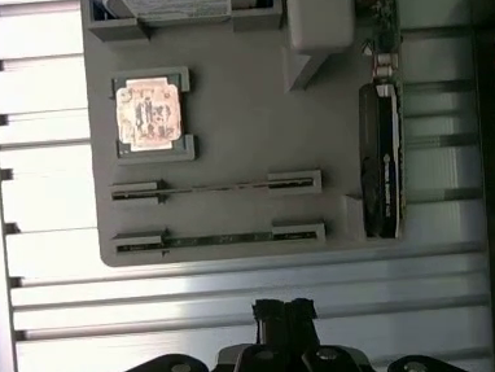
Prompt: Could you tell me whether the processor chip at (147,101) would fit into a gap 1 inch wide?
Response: no

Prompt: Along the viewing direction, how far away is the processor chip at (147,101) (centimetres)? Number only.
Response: 34.8

